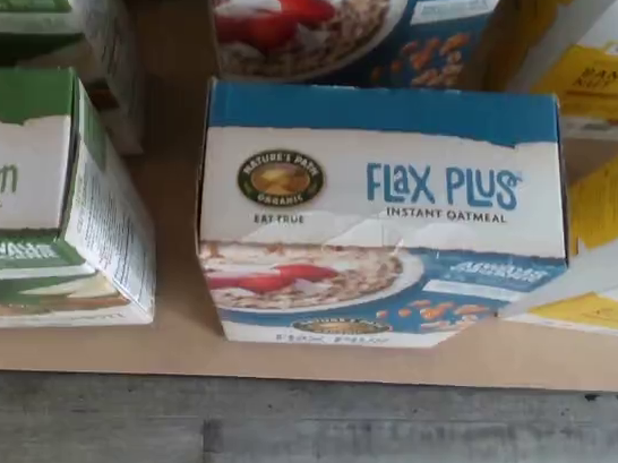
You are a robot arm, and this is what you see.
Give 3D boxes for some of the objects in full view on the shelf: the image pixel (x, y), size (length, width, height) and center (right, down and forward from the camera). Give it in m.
blue oatmeal box: [329, 215]; [0.120, 0.074, 0.208]; [0.017, 0.011, 0.331] m

